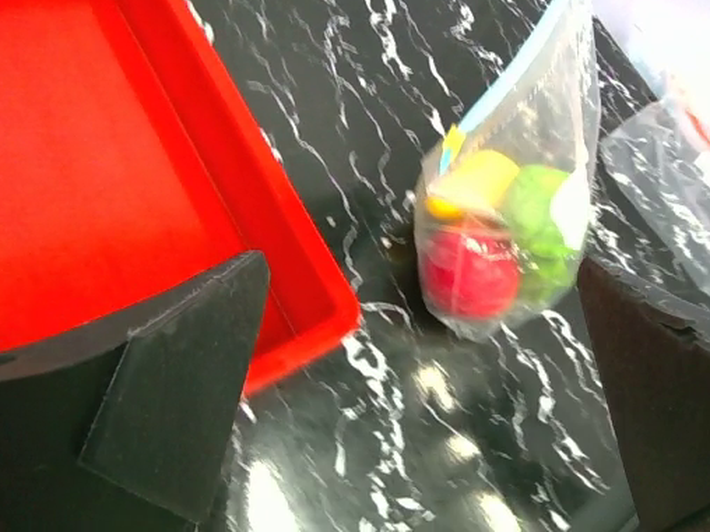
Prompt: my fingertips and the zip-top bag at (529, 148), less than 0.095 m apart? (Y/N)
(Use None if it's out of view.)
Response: N

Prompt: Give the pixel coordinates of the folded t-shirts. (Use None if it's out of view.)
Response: None

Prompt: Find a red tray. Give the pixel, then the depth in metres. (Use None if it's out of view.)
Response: (64, 141), 0.381 m

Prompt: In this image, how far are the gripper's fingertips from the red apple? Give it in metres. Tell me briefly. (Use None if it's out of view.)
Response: The red apple is located 0.242 m from the end effector's fingertips.

